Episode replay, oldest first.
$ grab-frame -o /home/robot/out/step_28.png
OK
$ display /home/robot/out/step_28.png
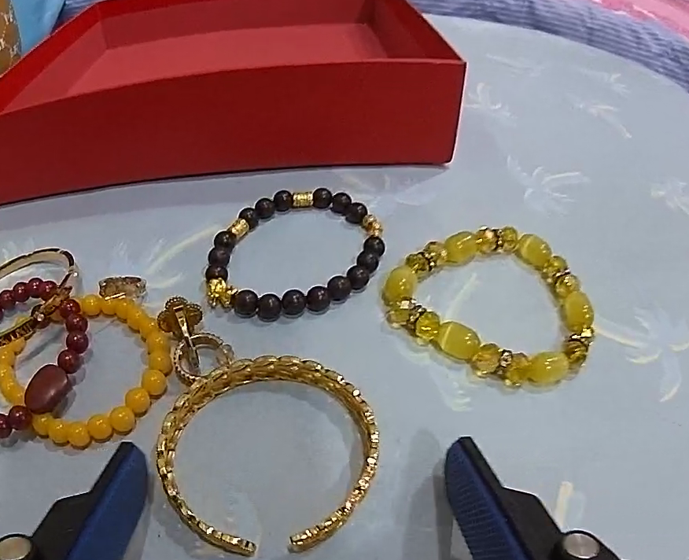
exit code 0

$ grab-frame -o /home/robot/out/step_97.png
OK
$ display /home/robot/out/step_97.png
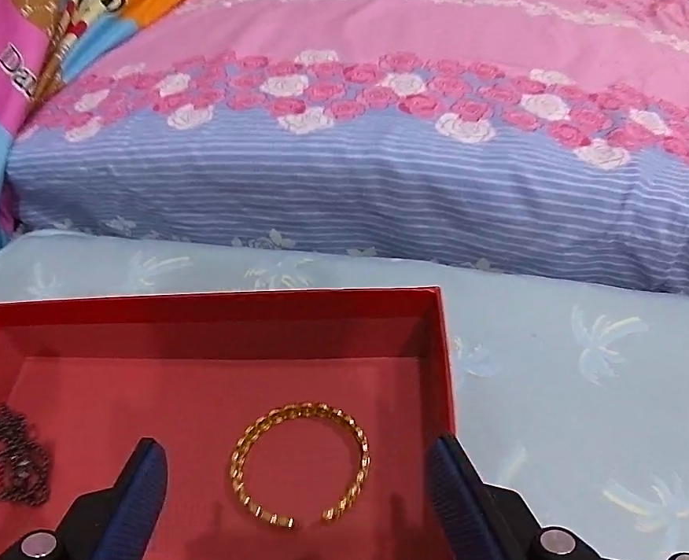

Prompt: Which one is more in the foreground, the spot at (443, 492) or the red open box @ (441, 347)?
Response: The spot at (443, 492).

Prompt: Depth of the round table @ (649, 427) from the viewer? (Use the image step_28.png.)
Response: 130 mm.

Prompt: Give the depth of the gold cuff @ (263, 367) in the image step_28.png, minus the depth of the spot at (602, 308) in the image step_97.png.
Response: -98 mm.

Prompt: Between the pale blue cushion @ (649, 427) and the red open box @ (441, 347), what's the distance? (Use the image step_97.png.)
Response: 117 mm.

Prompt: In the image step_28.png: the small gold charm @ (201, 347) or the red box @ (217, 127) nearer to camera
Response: The small gold charm.

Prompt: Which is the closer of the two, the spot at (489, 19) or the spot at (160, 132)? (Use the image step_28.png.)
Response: The spot at (160, 132).

